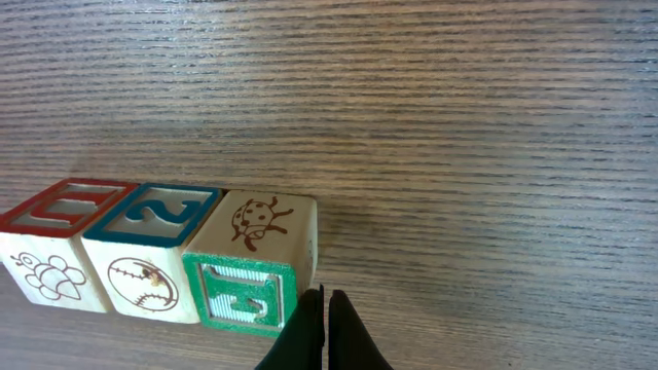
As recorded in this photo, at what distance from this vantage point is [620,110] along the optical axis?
0.257 feet

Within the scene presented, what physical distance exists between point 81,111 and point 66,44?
0.020m

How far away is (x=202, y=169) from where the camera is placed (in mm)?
106

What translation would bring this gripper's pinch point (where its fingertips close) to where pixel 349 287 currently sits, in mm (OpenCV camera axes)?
(9, 3, 27)

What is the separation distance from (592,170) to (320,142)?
0.237 ft

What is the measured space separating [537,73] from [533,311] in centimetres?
8.2

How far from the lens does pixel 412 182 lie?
3.79 inches

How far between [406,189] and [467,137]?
0.022m

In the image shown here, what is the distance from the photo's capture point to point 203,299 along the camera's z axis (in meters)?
0.090

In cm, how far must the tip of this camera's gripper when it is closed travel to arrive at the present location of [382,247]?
2.8

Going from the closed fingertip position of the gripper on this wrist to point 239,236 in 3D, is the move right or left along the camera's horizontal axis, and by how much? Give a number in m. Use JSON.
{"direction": "left", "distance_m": 0.023}

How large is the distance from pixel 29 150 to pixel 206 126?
0.068 m

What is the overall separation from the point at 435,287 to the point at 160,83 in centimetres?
10.8

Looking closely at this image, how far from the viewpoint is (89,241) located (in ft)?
0.285

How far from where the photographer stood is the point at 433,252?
0.108 m

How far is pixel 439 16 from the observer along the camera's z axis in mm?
75

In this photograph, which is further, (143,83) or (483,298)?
(483,298)

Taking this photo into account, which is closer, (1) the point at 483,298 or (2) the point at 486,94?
(2) the point at 486,94

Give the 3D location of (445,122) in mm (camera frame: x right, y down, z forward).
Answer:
(31, -16, 87)

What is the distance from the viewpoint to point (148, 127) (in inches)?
3.98

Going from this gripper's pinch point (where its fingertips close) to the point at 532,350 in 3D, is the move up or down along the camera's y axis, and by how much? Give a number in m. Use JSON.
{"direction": "down", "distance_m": 0.028}

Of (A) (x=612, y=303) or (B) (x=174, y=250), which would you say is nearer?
(B) (x=174, y=250)

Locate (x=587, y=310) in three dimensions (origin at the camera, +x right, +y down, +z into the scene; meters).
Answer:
(0.087, 0.042, 0.110)

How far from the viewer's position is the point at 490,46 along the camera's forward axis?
0.076 metres

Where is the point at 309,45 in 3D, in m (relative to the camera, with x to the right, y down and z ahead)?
(-0.004, -0.034, 0.082)
